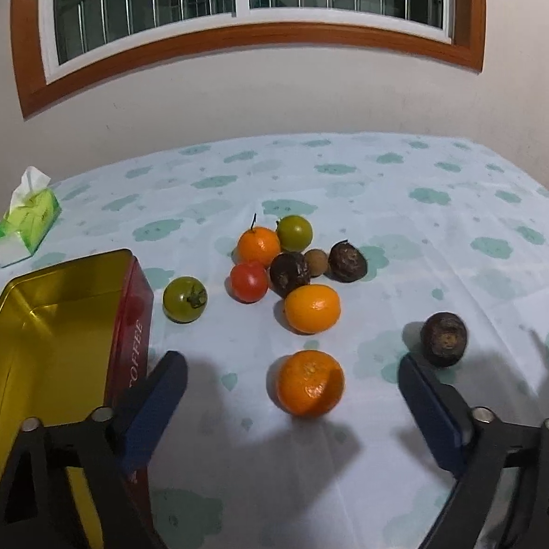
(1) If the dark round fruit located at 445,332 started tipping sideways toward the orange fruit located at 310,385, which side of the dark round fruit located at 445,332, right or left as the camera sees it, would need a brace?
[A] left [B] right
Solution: [A] left
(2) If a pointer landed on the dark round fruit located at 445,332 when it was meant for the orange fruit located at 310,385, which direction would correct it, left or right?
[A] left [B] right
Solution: [A] left
